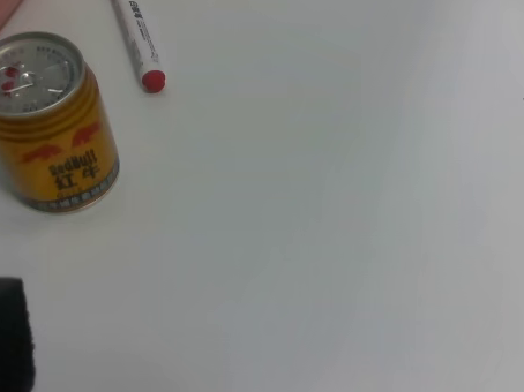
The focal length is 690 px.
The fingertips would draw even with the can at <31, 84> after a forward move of 25.9 cm.
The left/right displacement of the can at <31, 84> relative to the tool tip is 13.8 cm to the left.
